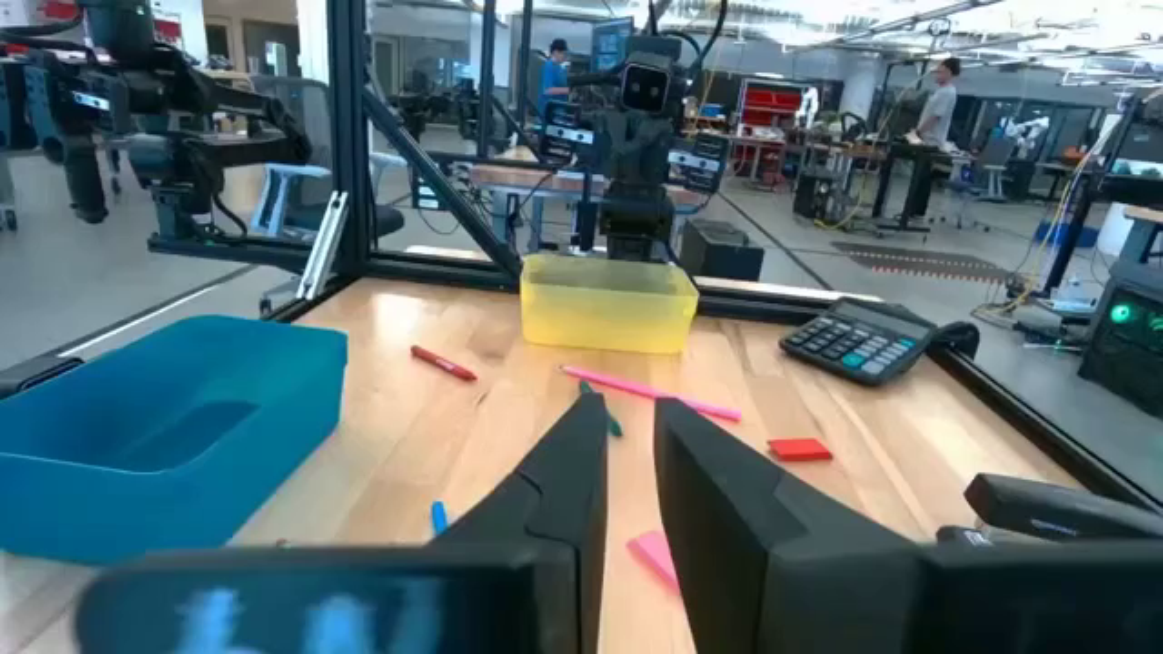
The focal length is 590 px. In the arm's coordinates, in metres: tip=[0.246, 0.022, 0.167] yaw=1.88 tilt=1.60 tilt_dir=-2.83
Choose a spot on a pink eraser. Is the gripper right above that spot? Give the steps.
Pink eraser: pixel (647, 545)
Where the gripper would land: below the image
Error right in the image ~ 0.047 m
Error up in the image ~ 0.192 m
Image right, in the arm's axes = (cos(yaw), sin(yaw)) = (cos(1.88), sin(1.88)) = (-0.304, 0.953)
Image up, in the arm's axes = (-sin(yaw), cos(yaw)) = (-0.953, -0.304)
Move = error right * image right + error up * image up = 0.047 * (-0.304, 0.953) + 0.192 * (-0.953, -0.304) = (-0.197, -0.014) m
Target = tip + move = (0.246, 0.022) + (-0.197, -0.014) = (0.049, 0.008) m
Distance to move = sqrt((-0.197)**2 + (-0.014)**2) = 0.197 m
Lined up (within 0.02 m)? 0.197 >= 0.02, so no
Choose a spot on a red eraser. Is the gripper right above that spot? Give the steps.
Red eraser: pixel (796, 447)
Where the gripper would land: below the image
Error right in the image ~ 0.181 m
Error up in the image ~ 0.318 m
Image right, in the arm's axes = (cos(yaw), sin(yaw)) = (cos(1.88), sin(1.88)) = (-0.304, 0.953)
Image up, in the arm's axes = (-sin(yaw), cos(yaw)) = (-0.953, -0.304)
Move = error right * image right + error up * image up = 0.181 * (-0.304, 0.953) + 0.318 * (-0.953, -0.304) = (-0.358, 0.076) m
Target = tip + move = (0.246, 0.022) + (-0.358, 0.076) = (-0.112, 0.098) m
Distance to move = sqrt((-0.358)**2 + 0.076**2) = 0.366 m
Lined up (within 0.02 m)? 0.366 >= 0.02, so no
